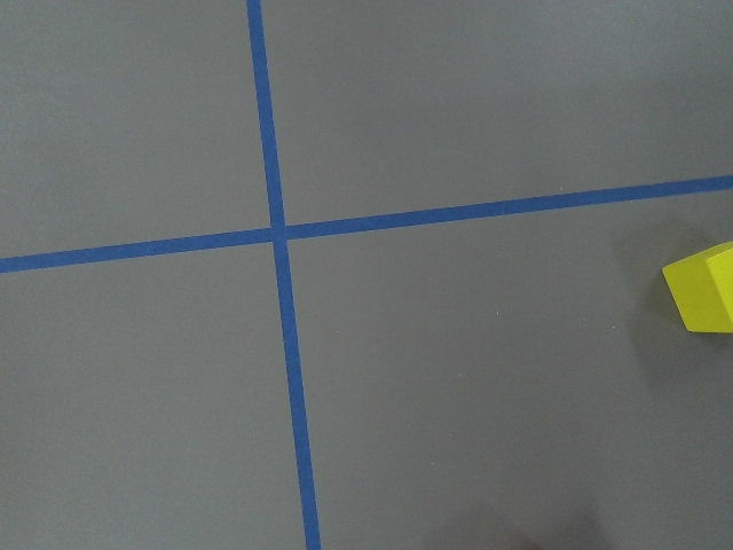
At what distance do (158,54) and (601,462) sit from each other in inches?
16.83

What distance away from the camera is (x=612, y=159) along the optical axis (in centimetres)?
38.3

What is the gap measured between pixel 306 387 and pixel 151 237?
15.2 cm

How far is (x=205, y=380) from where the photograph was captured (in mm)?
370

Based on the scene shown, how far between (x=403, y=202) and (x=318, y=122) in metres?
0.084

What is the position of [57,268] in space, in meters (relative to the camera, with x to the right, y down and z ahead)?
(-0.216, -0.006, 0.372)

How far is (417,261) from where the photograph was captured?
37.7 centimetres

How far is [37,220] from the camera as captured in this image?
1.225 ft

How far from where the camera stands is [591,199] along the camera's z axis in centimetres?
38.2

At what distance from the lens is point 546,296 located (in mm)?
378

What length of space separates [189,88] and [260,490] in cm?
28.8

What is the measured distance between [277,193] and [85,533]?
270 mm

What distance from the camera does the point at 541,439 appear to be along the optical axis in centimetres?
37.3

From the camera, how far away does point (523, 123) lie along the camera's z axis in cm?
38.4

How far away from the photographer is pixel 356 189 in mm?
379

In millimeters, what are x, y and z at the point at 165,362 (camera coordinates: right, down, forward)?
(-140, 59, 370)

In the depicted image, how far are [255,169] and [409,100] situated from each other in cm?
12.1

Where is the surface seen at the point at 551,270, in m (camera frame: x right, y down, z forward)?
(0.132, -0.005, 0.379)
